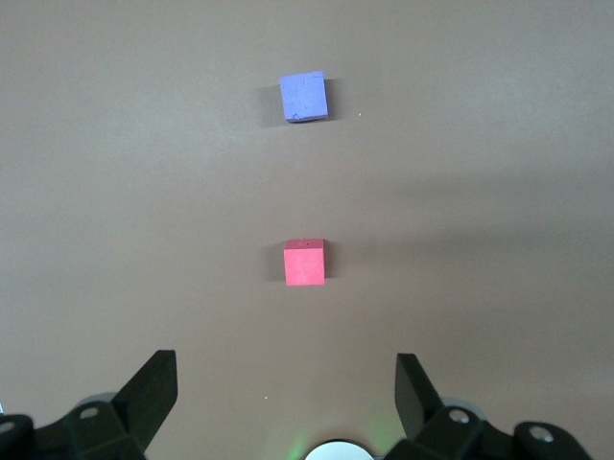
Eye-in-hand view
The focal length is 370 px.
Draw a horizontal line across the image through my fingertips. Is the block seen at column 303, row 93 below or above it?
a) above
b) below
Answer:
a
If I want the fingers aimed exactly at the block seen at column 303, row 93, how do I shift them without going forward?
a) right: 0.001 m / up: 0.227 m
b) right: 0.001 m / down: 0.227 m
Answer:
a
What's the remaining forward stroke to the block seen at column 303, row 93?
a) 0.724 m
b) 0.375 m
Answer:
b
